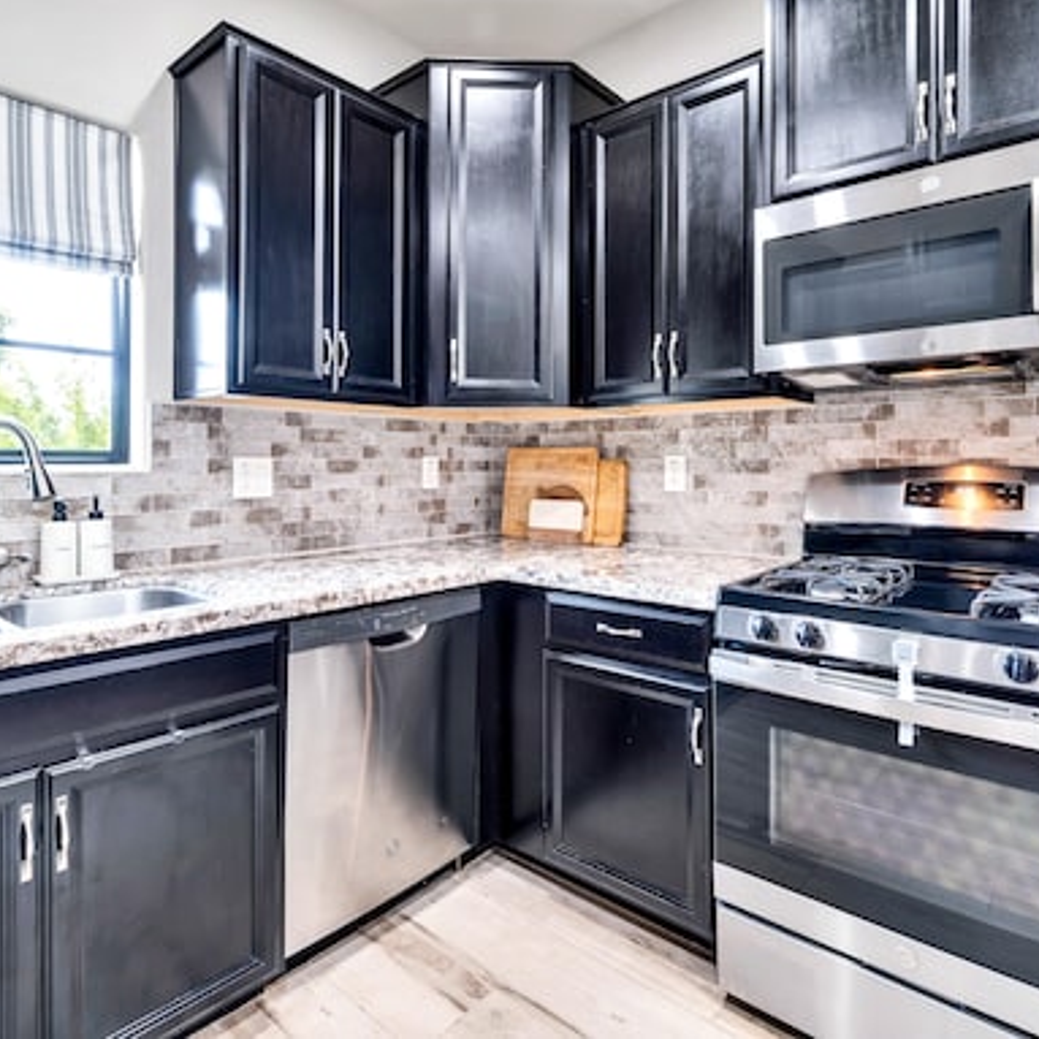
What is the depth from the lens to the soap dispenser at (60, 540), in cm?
179.7
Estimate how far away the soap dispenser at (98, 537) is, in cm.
185.3
